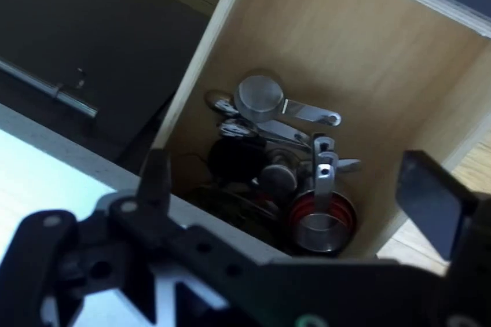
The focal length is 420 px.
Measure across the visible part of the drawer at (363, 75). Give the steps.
Physical size: about 25.7 cm
Edge pixels: (217, 7), (484, 132)
Size in the image = sqrt((484 - 217)^2 + (132 - 7)^2) = 295 px
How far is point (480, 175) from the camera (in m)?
1.139
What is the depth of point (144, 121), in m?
0.541
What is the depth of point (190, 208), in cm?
42.4
